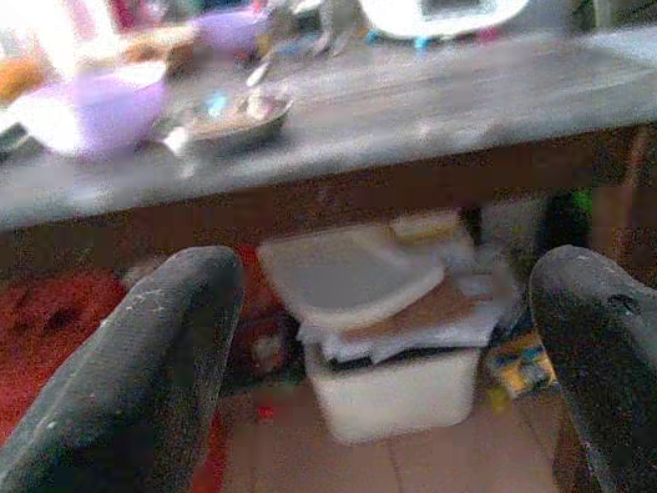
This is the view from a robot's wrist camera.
How far off is the point at (105, 151) from whoever took this picture? Reply in plain English. It's 504 millimetres away.
How far off is the point at (392, 187) from whoever took this picture? Reply in plain English. It's 469 millimetres away.
How far off is the point at (378, 258) from whoever took this picture? Reply in plain English. It's 1022 millimetres away.
How far off is the point at (625, 336) from whoever took this picture? Reply in plain English. It's 67 millimetres away.
How far off is the point at (230, 330) from whoever took this picture? Reply in plain English. It's 97 millimetres away.
How far off is the point at (191, 330) from whoever took this picture? Reply in plain English. It's 73 millimetres away.
More than 300 millimetres between the camera and the point at (70, 167)? Yes or no? yes
How far is it from the point at (105, 151) over to the point at (392, 187)? Reply in plain English. Around 284 millimetres, point to point.
